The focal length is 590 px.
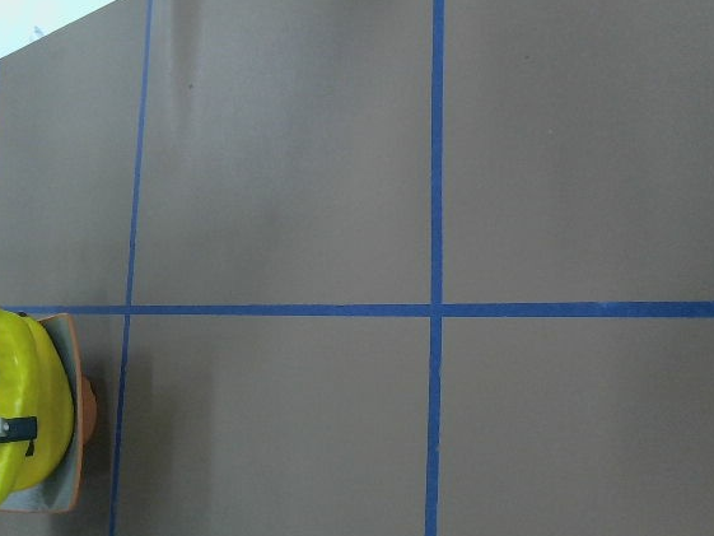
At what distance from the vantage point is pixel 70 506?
60.0 centimetres

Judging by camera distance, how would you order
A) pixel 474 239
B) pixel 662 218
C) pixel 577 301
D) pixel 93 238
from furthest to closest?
1. pixel 93 238
2. pixel 474 239
3. pixel 577 301
4. pixel 662 218

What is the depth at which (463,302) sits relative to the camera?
1.432 ft

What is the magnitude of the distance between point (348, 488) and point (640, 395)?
0.24 metres

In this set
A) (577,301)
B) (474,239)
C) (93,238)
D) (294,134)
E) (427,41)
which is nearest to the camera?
(577,301)

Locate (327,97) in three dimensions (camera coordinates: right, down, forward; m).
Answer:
(-0.026, -0.155, 0.538)

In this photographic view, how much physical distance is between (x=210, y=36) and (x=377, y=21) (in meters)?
0.22

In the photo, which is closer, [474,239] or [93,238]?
[474,239]

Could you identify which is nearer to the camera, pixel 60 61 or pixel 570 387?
pixel 570 387

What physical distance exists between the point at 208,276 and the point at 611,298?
1.291 ft

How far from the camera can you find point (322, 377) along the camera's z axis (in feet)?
1.66

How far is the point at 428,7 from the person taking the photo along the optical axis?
1.589 feet

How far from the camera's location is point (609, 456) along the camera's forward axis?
0.37 metres

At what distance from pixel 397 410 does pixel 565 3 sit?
0.33m

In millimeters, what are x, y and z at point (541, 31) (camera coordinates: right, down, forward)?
(134, -172, 424)

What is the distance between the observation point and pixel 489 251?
0.43 meters

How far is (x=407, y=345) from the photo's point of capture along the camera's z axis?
1.512 ft

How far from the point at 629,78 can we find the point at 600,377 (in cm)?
19.8

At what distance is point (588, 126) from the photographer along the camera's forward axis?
0.40 metres

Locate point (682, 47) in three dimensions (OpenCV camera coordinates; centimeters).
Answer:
(20.7, -14.0, 36.8)

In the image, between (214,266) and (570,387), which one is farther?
(214,266)

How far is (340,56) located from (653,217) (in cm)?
30.7

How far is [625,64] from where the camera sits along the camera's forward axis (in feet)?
1.27
